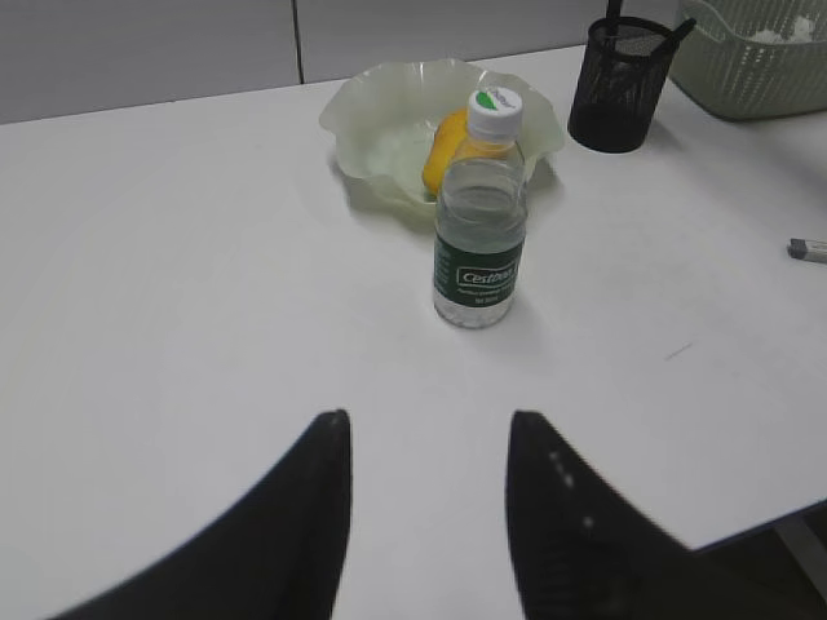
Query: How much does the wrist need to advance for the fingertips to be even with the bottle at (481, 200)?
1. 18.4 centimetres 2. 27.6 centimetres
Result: 2.
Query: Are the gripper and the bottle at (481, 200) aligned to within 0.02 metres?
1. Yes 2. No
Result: 2.
